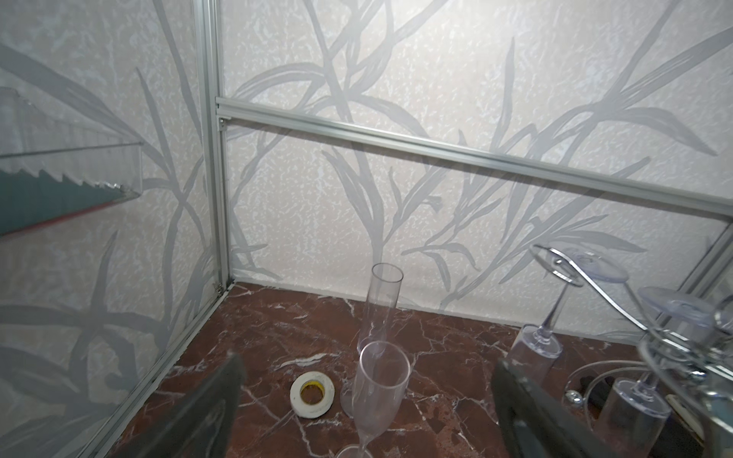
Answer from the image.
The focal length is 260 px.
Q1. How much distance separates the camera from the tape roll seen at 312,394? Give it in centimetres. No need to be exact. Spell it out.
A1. Forty-four centimetres.

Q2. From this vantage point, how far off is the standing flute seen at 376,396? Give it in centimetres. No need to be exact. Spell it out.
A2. Twenty-five centimetres.

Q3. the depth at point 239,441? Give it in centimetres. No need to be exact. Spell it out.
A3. Thirty-seven centimetres.

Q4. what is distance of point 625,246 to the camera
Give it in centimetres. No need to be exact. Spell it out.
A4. Sixty-five centimetres.

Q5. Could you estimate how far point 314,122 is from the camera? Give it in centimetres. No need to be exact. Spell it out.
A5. Fifty-one centimetres.

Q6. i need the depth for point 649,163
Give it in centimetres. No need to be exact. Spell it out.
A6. Fifty-seven centimetres.

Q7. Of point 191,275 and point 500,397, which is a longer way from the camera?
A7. Point 191,275.

